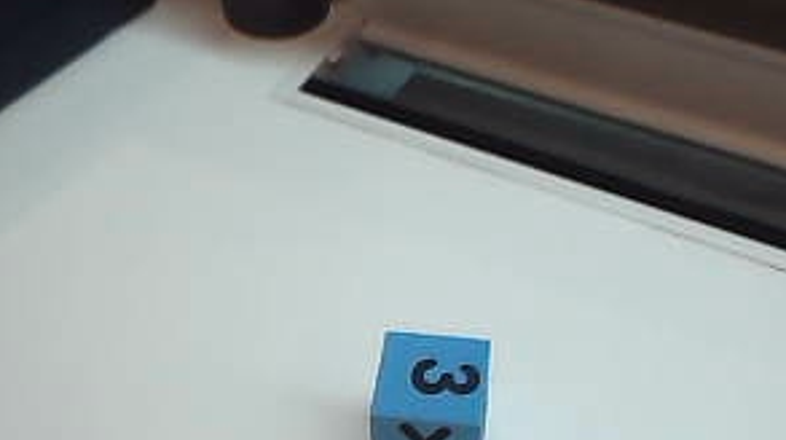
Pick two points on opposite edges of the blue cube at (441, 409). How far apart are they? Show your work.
Actual size ≈ 4.9 cm
Opposite edges: (374, 403), (483, 414)
Apparent size = √((483 - 374)² + (414 - 403)²) = 110 px
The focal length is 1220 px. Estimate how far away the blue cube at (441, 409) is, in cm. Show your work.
Distance from the camera = focal length × actual size / apparent size = 1220 × 4.9 / 110 = 54.3 cm
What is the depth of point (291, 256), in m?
0.682
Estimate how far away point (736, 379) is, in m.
0.615
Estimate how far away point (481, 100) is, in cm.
77.5
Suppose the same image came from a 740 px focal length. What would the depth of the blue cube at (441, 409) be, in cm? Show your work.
Distance from the camera = focal length × actual size / apparent size = 740 × 4.9 / 110 = 33.0 cm
